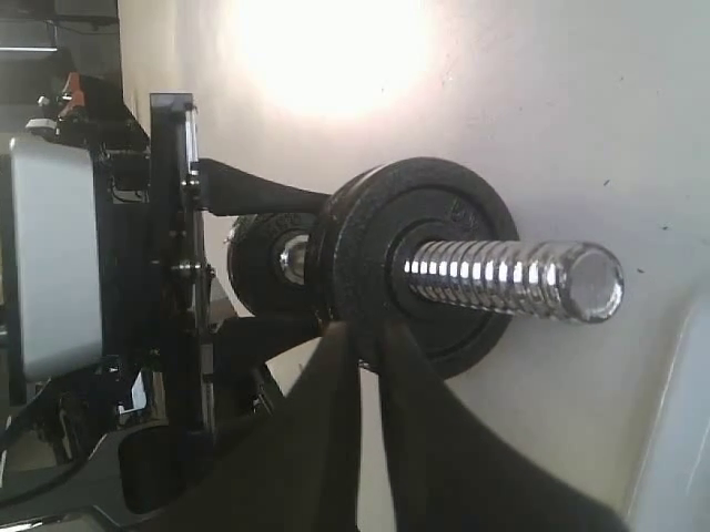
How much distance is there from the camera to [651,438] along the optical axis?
0.579 ft

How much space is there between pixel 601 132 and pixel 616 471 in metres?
0.118

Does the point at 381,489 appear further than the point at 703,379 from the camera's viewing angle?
Yes

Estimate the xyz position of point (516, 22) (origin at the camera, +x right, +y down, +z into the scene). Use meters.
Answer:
(0.066, -0.088, 0.224)

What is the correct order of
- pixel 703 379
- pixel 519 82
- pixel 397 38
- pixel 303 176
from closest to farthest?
pixel 703 379
pixel 519 82
pixel 397 38
pixel 303 176

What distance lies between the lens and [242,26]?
57.6 centimetres

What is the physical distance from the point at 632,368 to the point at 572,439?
4.3 centimetres

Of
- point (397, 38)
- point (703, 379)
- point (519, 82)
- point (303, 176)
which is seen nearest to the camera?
point (703, 379)

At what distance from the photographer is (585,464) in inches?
8.02

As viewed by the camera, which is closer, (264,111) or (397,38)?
(397,38)

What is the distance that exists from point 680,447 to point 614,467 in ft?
0.102

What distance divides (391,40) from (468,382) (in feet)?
0.626

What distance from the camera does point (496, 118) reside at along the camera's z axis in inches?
9.31

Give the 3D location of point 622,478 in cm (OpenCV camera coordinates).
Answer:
(9.2, 8.2, 18.9)

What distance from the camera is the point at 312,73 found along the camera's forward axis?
416 mm

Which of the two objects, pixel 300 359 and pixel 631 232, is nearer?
pixel 631 232

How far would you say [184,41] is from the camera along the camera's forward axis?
854mm

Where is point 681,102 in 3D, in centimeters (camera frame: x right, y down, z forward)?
(9.8, -4.1, 16.4)

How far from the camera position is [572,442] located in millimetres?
208

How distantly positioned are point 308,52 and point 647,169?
299 mm

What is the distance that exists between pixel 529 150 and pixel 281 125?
0.301 metres

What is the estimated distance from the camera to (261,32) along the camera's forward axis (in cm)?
52.1

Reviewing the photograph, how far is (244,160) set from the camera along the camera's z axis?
1.935 feet
